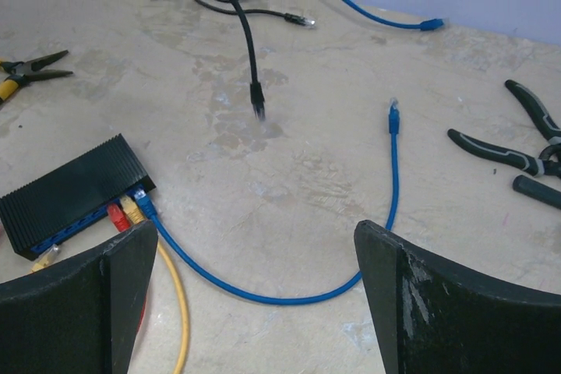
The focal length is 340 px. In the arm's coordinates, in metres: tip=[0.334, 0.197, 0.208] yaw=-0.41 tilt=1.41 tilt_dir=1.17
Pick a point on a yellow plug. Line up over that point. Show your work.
Yellow plug: at (130, 208)
Where the gripper would land: (262, 337)
Error right in the picture ≈ -0.130 m
Error up in the picture ≈ 0.114 m
Picture right, in the arm's axes = (cos(yaw), sin(yaw)) = (cos(-0.41), sin(-0.41)) = (0.917, -0.399)
Picture up, in the arm's axes = (-sin(yaw), cos(yaw)) = (0.399, 0.917)
Move = error right × picture right + error up × picture up = -0.130 × (0.917, -0.399) + 0.114 × (0.399, 0.917) = (-0.074, 0.156) m
Target = tip + move = (0.334, 0.197) + (-0.074, 0.156) = (0.260, 0.353) m
Length of the move = √((-0.074)² + 0.156²) = 0.173 m
Lined up to begin with (within 0.02 m)? 0.173 ≥ 0.02, so no
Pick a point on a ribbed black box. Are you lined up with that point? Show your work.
Ribbed black box: at (57, 206)
Where the gripper would land: (262, 337)
Error right in the picture ≈ -0.200 m
Error up in the picture ≈ 0.112 m
Picture right, in the arm's axes = (cos(yaw), sin(yaw)) = (cos(-0.41), sin(-0.41)) = (0.917, -0.399)
Picture up, in the arm's axes = (-sin(yaw), cos(yaw)) = (0.399, 0.917)
Move = error right × picture right + error up × picture up = -0.200 × (0.917, -0.399) + 0.112 × (0.399, 0.917) = (-0.139, 0.183) m
Target = tip + move = (0.334, 0.197) + (-0.139, 0.183) = (0.195, 0.380) m
Length of the move = √((-0.139)² + 0.183²) = 0.230 m
Lined up (within 0.02 m)? 0.230 ≥ 0.02, so no
